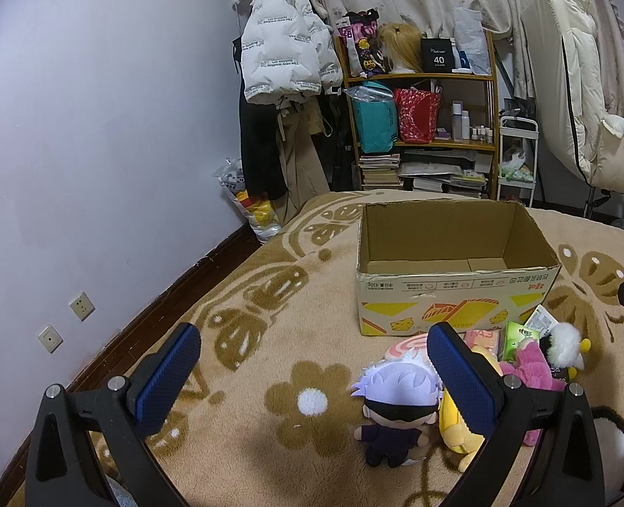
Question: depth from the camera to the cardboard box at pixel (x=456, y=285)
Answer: Its depth is about 24.1 centimetres.

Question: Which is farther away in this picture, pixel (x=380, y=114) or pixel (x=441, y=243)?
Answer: It would be pixel (x=380, y=114).

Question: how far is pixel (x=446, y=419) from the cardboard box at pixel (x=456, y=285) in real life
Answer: I get 13.2 centimetres.

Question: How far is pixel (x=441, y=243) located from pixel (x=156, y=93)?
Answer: Roughly 119.9 centimetres.

